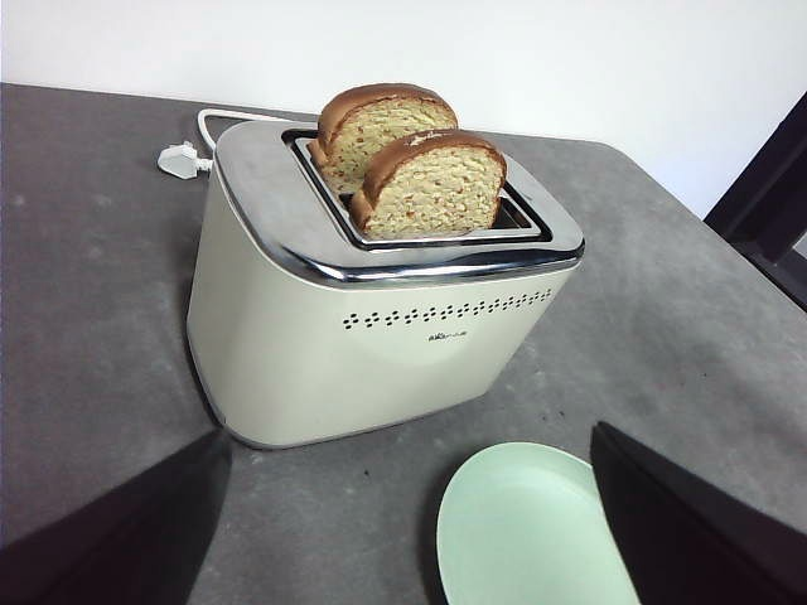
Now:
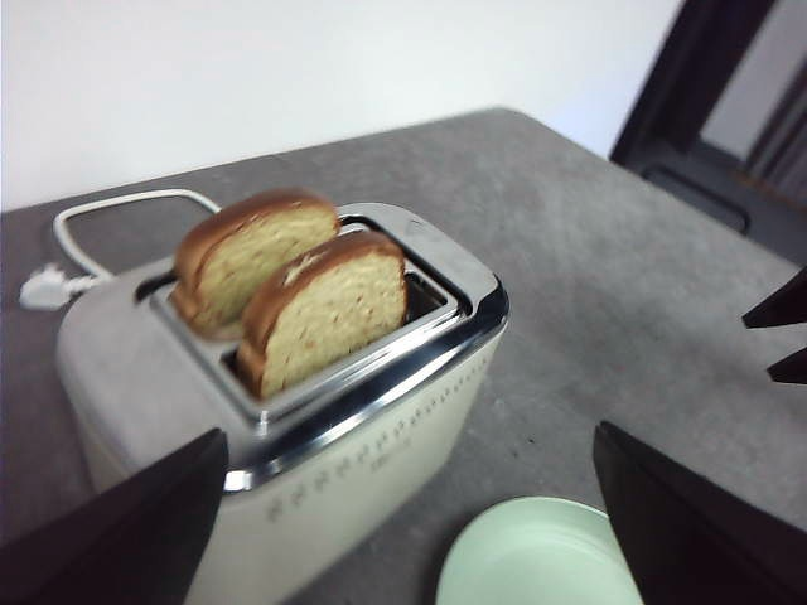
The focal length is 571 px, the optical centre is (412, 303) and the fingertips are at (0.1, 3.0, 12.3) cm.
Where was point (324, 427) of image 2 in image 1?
[408, 268]
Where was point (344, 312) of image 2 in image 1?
[444, 198]
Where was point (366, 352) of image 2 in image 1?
[453, 235]
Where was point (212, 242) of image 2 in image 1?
[357, 104]
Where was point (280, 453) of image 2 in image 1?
[369, 271]
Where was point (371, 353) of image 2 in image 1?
[457, 237]
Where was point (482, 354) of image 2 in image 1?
[549, 280]
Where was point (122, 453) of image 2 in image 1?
[255, 222]
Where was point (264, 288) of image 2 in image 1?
[391, 145]
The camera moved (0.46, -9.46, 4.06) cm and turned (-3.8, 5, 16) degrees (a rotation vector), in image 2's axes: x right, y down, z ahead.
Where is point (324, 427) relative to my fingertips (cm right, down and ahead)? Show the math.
Match in image 1: (408, 268)
Lens distortion: small
With the camera's turn undone = (408, 268) rotated by (3.8, -5, -16) degrees = (344, 239)
Disparity in y = 239 - 427 = -188 px
Pixels from centre = 239 - 303 = -64 px
Depth = (focal length × move down - pixels from centre × move ahead) / disparity = (571 × (-9.46) - (-64) × 4.06) / (-188) = (-5401.66 - (-259.84)) / (-188) = -5141.82 / (-188) = 27.4 cm
Right of the camera = (x - centre x) × depth / focal length = (324 - 412) × 27.4 / 571 = -4.2 cm
Down from the camera = (y - centre y) × depth / focal length = (427 - 303) × 27.4 / 571 = 6.0 cm
Offset = (right, down, depth) - fingertips = (-4.2, 6.0, 27.4) - (0.1, 3.0, 12.3) = (-4.3, 3.0, 15.1) cm
Is that point where the fingertips would close? no
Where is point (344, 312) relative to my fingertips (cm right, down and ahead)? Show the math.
Match in image 1: (444, 198)
Lens distortion: small
With the camera's turn undone = (444, 198) rotated by (3.8, -5, -16) degrees = (359, 161)
Disparity in y = 161 - 312 = -151 px
Pixels from centre = 161 - 303 = -142 px
Depth = (focal length × move down - pixels from centre × move ahead) / disparity = (571 × (-9.46) - (-142) × 4.06) / (-151) = (-5401.66 - (-576.52)) / (-151) = -4825.14 / (-151) = 32.0 cm
Right of the camera = (x - centre x) × depth / focal length = (344 - 412) × 32.0 / 571 = -3.8 cm
Down from the camera = (y - centre y) × depth / focal length = (312 - 303) × 32.0 / 571 = 0.5 cm
Offset = (right, down, depth) - fingertips = (-3.8, 0.5, 32.0) - (0.1, 3.0, 12.3) = (-3.9, -2.5, 19.7) cm
Is that point where the fingertips would close? no
